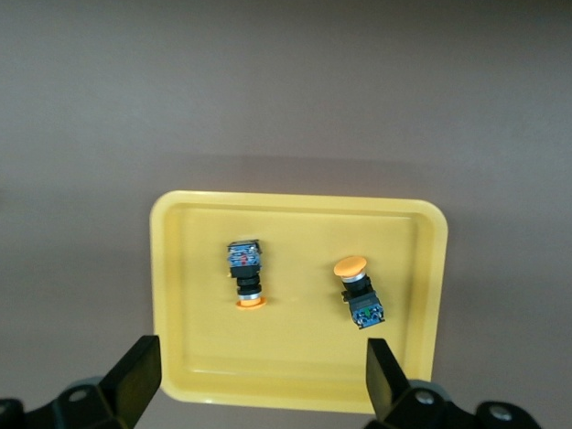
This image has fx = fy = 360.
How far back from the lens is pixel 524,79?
0.382 metres
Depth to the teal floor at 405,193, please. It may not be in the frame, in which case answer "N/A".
N/A
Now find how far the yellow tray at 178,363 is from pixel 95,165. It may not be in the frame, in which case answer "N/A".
0.270 metres
